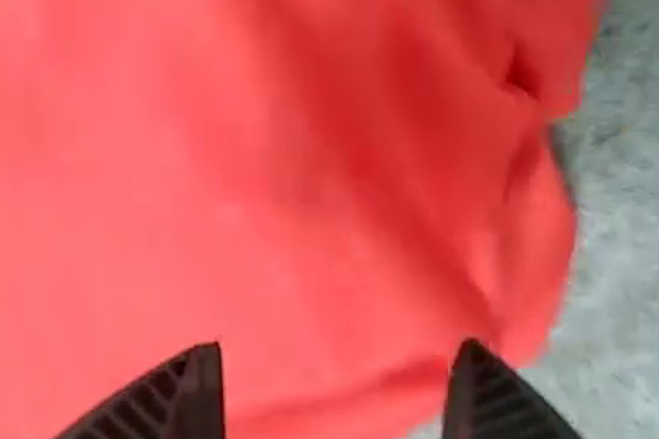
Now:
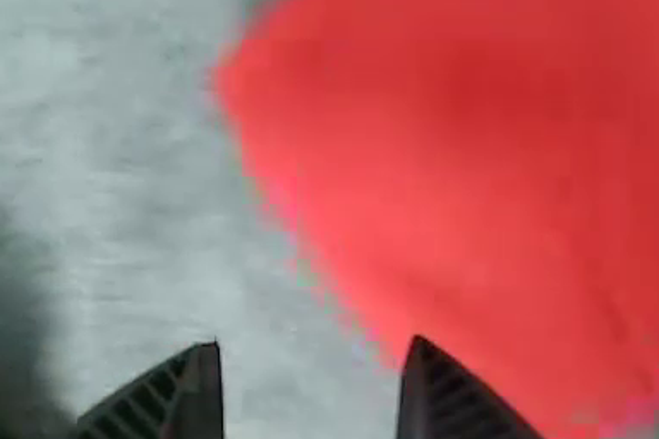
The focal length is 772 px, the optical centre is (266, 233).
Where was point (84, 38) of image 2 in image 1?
out of view
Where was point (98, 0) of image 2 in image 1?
out of view
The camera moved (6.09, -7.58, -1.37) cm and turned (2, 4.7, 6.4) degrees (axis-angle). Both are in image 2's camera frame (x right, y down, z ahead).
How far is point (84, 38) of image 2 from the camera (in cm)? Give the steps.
Match in image 1: out of view, so can't triangulate
Depth ≈ 20.8 cm
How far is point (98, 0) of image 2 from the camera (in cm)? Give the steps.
Match in image 1: out of view, so can't triangulate
Depth ≈ 20.6 cm
